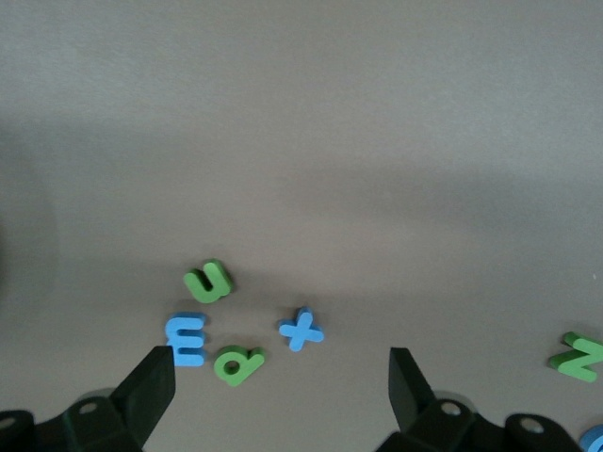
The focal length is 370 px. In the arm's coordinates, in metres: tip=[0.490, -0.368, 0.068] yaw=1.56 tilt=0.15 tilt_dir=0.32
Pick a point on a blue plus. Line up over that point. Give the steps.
Blue plus: at (302, 330)
Spot straight below the gripper: (282, 297)
Gap right in the image ≈ 0.012 m
Gap up in the image ≈ -0.021 m
Image right, in the arm's axes = (cos(yaw), sin(yaw)) = (cos(1.56), sin(1.56)) = (0.011, 1.000)
Image up, in the arm's axes = (-sin(yaw), cos(yaw)) = (-1.000, 0.011)
Move = gap right × image right + gap up × image up = 0.012 × (0.011, 1.000) + (-0.021) × (-1.000, 0.011) = (0.021, 0.012) m
Goal = tip + move = (0.490, -0.368) + (0.021, 0.012) = (0.511, -0.356) m
Distance to move = √(0.021² + 0.012²) = 0.024 m
Already lined up (within 0.02 m)? 0.024 ≥ 0.02, so no
